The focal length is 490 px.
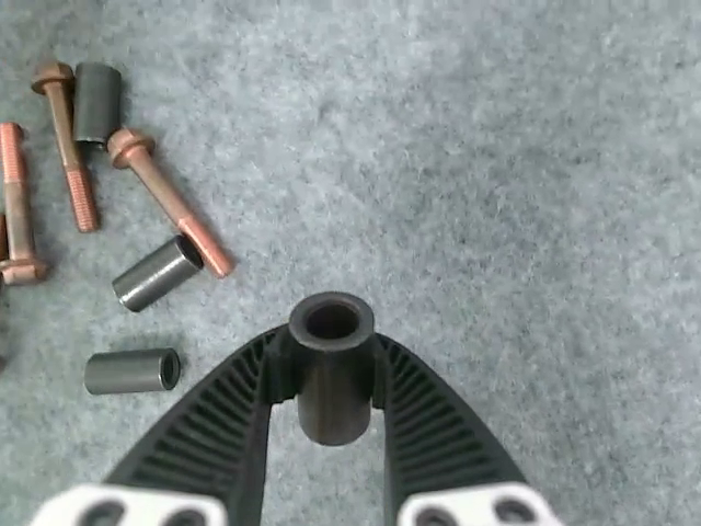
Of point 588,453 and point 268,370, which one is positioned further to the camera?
point 588,453

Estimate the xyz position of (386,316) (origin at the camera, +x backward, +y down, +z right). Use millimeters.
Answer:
(-212, 23, 11)

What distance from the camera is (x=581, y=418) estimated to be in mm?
203

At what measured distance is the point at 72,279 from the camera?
227 millimetres

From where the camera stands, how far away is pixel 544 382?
20.5 cm

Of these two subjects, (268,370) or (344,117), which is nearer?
(268,370)

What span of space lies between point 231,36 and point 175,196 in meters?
0.077

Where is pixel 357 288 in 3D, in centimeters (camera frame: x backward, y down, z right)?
(-21.4, 1.1, -0.1)

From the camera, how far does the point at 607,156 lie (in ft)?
0.676

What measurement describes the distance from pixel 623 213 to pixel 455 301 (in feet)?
0.256

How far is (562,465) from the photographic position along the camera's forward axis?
0.663 feet

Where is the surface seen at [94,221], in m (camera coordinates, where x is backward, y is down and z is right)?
(-0.221, -0.019, -0.119)

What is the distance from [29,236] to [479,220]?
198 mm

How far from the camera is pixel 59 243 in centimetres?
22.8

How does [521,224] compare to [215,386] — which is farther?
[521,224]

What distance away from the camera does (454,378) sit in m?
0.208

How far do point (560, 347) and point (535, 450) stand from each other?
0.142 feet

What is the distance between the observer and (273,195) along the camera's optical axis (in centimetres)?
21.9

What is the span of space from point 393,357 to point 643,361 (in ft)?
0.442

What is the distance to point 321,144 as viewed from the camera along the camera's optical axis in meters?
0.218

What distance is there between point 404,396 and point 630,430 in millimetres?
143
